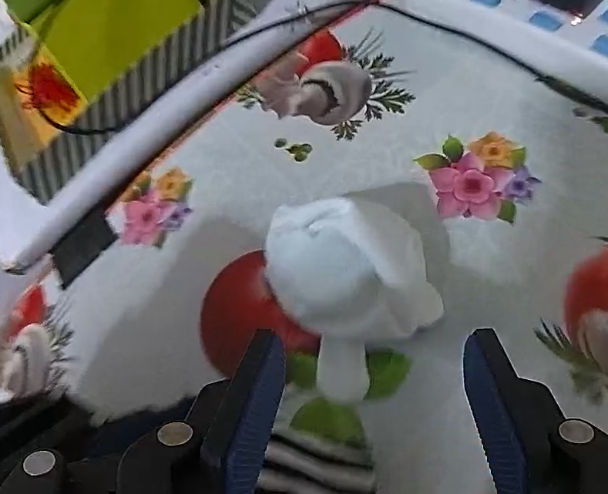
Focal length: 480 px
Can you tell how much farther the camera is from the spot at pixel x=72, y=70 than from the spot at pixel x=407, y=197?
I'd say 3.1 in.
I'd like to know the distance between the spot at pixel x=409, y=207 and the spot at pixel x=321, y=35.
6.1 in
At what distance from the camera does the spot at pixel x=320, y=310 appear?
The spot at pixel x=320, y=310 sits about 7.1 in away.
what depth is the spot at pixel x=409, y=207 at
The spot at pixel x=409, y=207 sits about 8.5 in away.
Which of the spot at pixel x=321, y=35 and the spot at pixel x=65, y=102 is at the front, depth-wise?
That's the spot at pixel x=321, y=35.
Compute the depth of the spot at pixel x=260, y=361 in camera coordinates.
The depth is 4.2 in.
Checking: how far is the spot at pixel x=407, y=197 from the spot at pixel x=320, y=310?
2.9 in or so.
